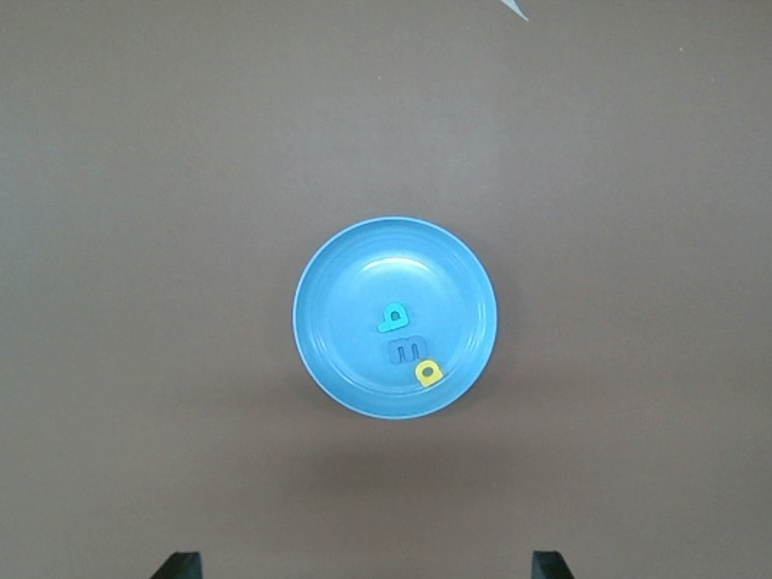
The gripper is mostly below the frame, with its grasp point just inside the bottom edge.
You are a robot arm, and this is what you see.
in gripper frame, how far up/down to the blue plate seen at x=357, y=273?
Up 10.6 centimeters
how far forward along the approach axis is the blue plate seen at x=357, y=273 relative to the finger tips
39.8 centimeters
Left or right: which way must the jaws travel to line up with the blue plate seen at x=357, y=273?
Left
